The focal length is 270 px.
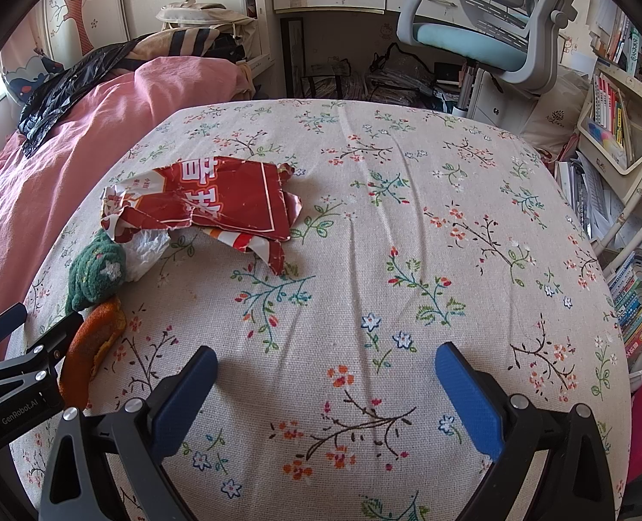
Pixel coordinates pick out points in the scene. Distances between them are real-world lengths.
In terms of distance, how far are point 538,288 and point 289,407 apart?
15.8 centimetres

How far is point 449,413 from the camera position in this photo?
0.298 feet

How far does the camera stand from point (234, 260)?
0.145 metres

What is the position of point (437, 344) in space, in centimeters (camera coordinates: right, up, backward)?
(5.4, -3.9, -11.1)

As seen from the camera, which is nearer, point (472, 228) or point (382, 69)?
point (472, 228)

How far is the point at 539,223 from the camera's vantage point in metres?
0.157

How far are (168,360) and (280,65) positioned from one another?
3.867 feet

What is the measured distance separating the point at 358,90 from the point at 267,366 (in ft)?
4.360

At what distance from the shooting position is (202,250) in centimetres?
15.0

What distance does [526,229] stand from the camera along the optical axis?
6.04 inches

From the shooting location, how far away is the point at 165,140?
0.245 metres

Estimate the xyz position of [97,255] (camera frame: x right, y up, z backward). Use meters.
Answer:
(-0.121, 0.005, -0.107)

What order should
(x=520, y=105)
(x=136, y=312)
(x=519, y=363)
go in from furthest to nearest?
1. (x=520, y=105)
2. (x=136, y=312)
3. (x=519, y=363)

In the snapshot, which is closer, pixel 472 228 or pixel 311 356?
pixel 311 356

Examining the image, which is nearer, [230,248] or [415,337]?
[415,337]

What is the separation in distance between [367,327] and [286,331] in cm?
3.8

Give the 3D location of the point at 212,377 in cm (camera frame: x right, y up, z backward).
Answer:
(-4.7, -5.0, -10.0)

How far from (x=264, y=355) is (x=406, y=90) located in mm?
1391

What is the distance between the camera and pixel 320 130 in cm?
23.4

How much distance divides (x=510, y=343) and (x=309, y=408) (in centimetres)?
10.5

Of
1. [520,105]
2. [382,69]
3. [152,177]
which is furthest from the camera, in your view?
[382,69]

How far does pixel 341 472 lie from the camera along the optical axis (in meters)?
0.080

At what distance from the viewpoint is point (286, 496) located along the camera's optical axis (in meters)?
0.073
